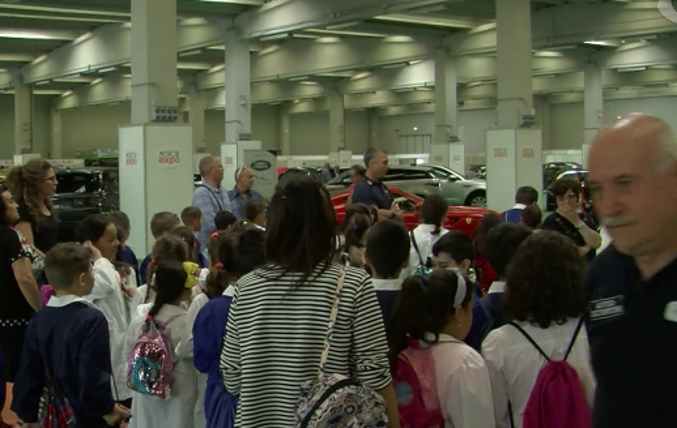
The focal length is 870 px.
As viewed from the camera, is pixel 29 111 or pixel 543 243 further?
pixel 29 111

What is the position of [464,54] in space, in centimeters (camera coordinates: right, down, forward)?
(412, -523, 2845)

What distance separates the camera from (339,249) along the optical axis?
3.15 meters

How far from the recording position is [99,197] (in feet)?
60.6

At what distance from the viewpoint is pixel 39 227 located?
637 centimetres

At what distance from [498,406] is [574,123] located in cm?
4569

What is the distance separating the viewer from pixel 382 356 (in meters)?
2.88

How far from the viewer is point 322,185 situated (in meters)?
3.08

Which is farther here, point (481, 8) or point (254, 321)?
point (481, 8)

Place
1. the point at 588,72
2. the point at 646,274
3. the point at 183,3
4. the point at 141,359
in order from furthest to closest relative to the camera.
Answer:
the point at 588,72 > the point at 183,3 > the point at 141,359 > the point at 646,274

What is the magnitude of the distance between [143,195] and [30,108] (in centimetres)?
2325

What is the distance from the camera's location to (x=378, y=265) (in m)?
3.96

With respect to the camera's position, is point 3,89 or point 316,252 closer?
point 316,252

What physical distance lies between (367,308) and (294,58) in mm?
28106

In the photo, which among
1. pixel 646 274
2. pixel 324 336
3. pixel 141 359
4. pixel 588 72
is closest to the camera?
pixel 646 274

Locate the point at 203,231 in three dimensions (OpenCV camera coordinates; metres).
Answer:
(-1.37, 0.18, 8.89)

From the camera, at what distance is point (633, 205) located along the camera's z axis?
190cm

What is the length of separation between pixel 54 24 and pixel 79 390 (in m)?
24.6

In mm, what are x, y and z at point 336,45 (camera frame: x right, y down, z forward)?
(-65, -5734, 29625)

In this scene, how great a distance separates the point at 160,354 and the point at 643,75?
3742 centimetres

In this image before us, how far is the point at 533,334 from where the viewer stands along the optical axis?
10.7 feet

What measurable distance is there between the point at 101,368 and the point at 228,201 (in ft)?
18.6

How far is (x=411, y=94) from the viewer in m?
43.7
